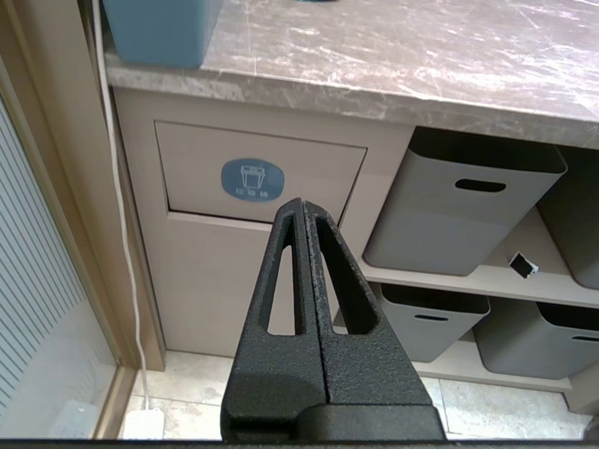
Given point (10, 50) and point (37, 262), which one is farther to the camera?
point (37, 262)

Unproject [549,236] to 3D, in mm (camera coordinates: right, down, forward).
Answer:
(576, 27, 985)

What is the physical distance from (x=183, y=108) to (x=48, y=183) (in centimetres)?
20.9

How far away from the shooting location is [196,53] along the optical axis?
440 millimetres

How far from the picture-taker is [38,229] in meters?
0.54

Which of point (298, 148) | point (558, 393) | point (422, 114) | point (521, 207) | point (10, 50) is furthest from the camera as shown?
point (558, 393)

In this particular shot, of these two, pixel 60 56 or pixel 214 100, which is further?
pixel 214 100

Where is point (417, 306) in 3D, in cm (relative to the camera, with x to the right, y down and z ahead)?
(26.6, 18.7, 94.6)

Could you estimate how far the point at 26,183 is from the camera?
491mm

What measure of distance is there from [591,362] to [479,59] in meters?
0.93

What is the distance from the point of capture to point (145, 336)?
0.95m

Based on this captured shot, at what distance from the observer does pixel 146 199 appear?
0.67 meters

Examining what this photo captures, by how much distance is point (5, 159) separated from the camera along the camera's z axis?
0.44m

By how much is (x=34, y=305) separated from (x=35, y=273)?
4.8cm

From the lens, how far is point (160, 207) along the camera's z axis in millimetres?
682

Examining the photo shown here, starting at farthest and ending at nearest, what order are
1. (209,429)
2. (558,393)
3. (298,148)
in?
1. (558,393)
2. (209,429)
3. (298,148)

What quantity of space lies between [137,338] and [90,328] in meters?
0.11

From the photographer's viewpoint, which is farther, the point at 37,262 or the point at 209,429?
the point at 209,429

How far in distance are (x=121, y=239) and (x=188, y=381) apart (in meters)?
0.56

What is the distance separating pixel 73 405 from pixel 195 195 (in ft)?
1.53

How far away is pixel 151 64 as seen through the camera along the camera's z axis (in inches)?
17.83

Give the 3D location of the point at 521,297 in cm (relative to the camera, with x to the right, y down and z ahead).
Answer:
(45.3, 15.0, 86.6)

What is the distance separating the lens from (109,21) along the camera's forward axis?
40.6cm
